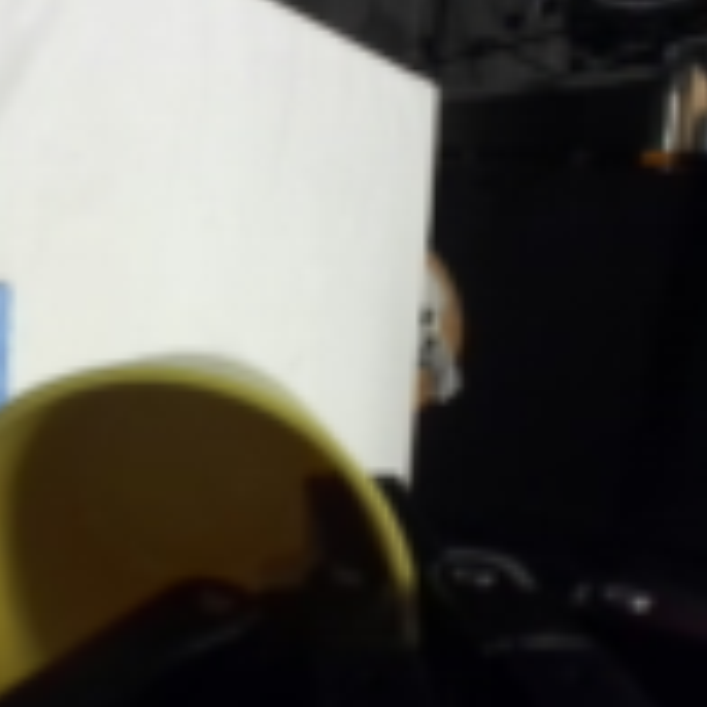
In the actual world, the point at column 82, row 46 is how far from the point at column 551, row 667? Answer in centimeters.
They're about 43 cm apart.
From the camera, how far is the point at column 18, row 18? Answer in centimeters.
40 cm.
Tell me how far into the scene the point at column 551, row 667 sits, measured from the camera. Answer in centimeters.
Somewhere near 10 cm.
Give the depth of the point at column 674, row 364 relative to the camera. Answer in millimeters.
Somewhere near 1519 mm.
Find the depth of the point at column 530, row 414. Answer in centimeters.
It's about 163 cm away.
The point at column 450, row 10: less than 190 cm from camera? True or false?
False.
